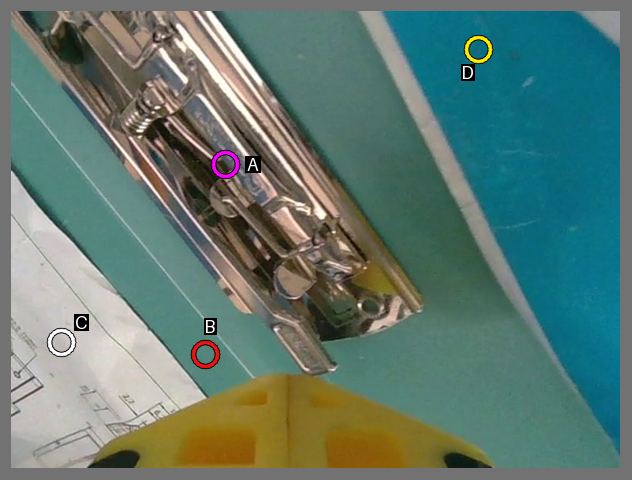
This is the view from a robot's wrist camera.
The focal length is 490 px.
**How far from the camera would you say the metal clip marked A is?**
9.7cm.

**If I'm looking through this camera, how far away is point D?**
7.6cm.

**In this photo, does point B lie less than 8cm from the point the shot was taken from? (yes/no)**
No.

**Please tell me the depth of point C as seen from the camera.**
15.2cm.

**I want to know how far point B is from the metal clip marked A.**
6.0cm.

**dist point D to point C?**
14.6cm.

